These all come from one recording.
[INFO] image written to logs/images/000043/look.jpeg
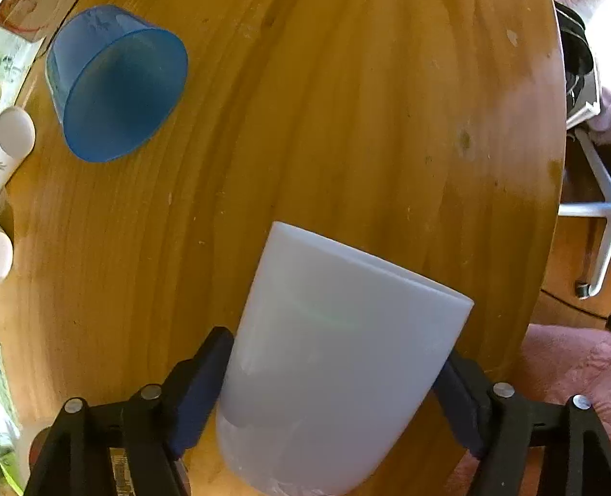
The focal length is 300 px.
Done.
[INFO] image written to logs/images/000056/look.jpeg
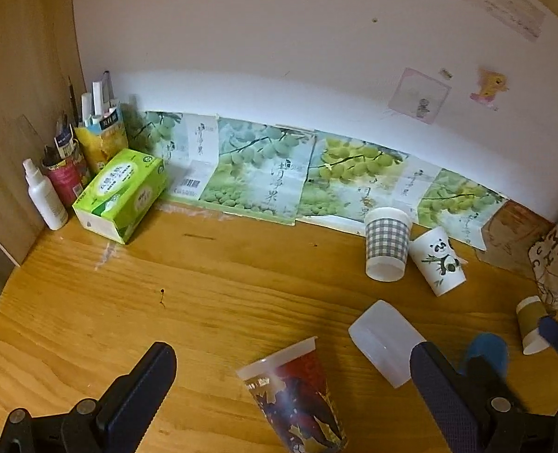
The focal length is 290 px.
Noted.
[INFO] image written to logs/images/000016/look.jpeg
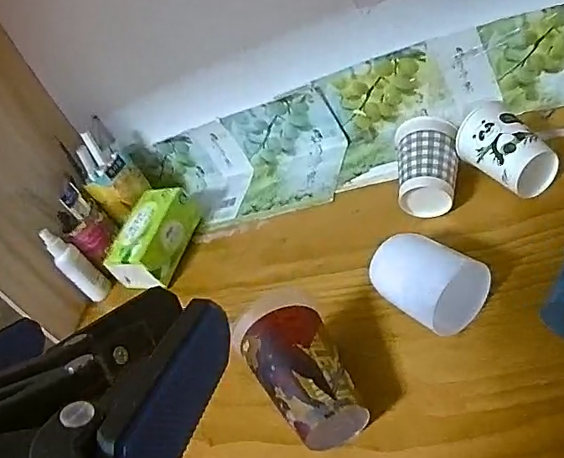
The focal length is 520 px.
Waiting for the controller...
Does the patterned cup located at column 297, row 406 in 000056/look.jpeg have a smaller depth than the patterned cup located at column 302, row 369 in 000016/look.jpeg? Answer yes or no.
yes

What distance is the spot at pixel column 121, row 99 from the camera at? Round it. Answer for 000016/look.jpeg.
28 inches

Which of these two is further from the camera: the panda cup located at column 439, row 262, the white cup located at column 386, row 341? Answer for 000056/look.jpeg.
the panda cup

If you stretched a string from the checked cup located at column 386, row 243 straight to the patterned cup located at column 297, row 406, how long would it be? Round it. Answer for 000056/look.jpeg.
9 inches

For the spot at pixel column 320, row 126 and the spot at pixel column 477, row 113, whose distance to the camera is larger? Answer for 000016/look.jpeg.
the spot at pixel column 320, row 126

